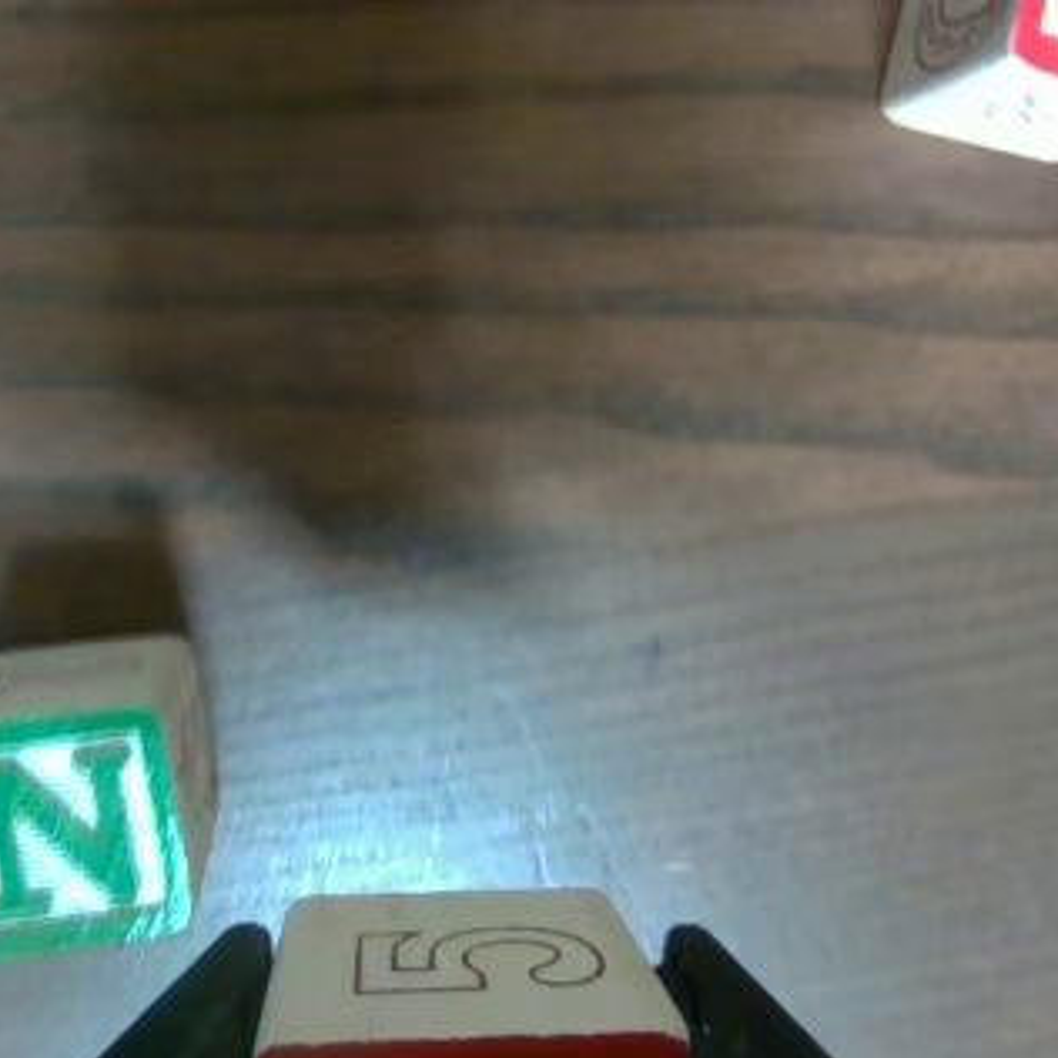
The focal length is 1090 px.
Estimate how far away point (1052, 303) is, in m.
0.158
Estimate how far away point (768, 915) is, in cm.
17.6
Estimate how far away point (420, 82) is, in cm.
14.1
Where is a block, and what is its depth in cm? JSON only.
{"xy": [470, 1056], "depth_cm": 7.1}
